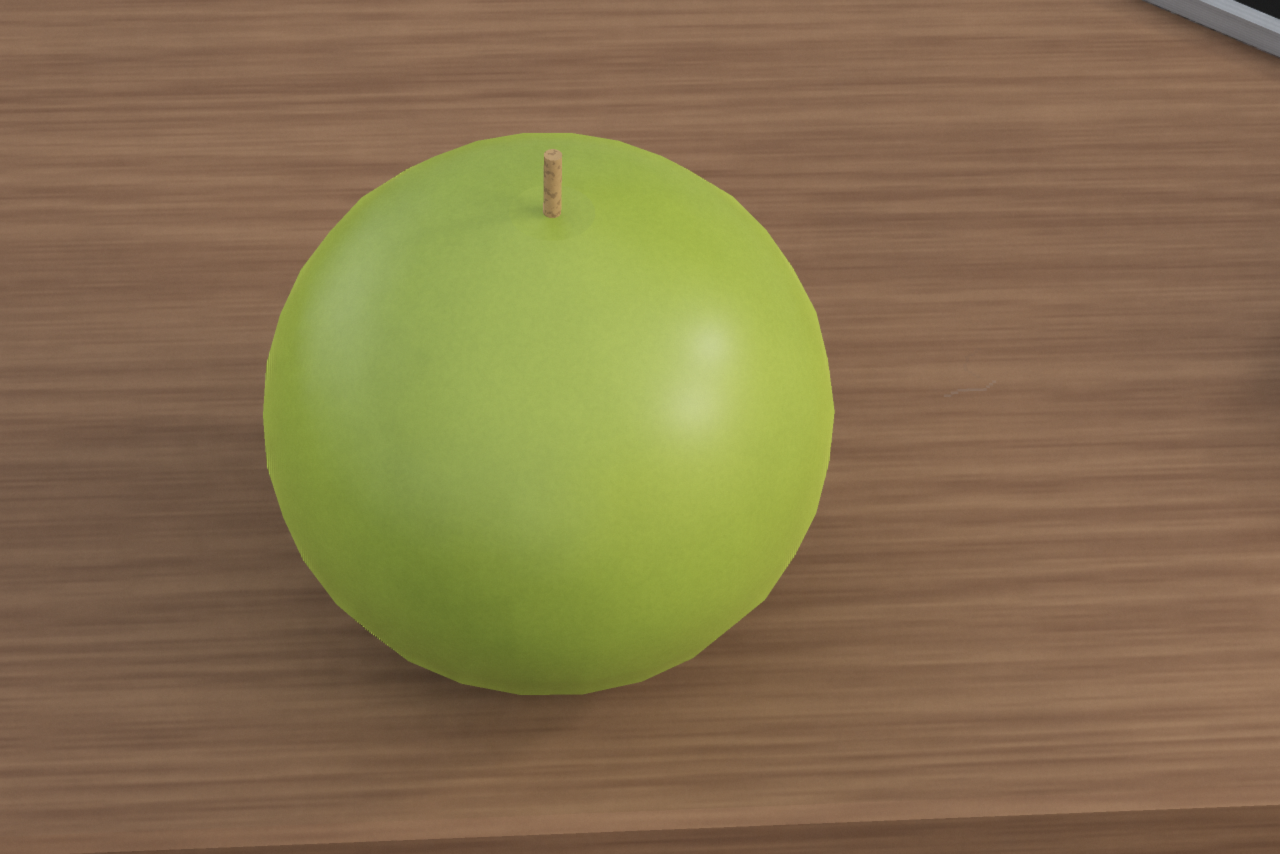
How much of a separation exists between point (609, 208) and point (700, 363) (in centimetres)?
2.7

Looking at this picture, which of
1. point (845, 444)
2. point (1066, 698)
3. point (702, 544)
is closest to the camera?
point (702, 544)

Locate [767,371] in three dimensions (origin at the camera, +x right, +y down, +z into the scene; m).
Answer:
(0.018, -0.008, 0.424)

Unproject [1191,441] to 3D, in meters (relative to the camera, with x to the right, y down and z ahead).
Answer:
(0.091, 0.002, 0.507)

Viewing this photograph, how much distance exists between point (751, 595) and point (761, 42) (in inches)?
6.82

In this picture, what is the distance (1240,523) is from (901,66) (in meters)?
0.128

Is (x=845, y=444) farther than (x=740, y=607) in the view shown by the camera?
Yes

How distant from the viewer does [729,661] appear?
469mm

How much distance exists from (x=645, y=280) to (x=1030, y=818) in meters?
0.102

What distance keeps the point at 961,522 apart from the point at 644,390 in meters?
0.096

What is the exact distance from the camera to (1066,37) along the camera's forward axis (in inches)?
23.07

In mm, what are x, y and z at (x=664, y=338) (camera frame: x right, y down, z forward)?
(3, -12, 416)

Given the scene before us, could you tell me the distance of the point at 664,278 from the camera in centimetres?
42.0

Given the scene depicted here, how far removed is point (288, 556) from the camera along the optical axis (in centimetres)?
48.2

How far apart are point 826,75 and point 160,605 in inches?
6.92

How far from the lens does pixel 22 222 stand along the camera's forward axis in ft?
1.762

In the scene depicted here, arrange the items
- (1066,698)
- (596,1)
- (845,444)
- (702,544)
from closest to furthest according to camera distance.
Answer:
(702,544)
(1066,698)
(845,444)
(596,1)

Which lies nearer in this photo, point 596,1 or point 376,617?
point 376,617

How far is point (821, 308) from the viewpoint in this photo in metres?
0.528

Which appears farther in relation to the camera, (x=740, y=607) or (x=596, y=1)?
(x=596, y=1)

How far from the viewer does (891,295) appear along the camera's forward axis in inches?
20.89

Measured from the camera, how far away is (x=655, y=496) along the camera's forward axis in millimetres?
414

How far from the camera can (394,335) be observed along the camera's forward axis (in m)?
0.417
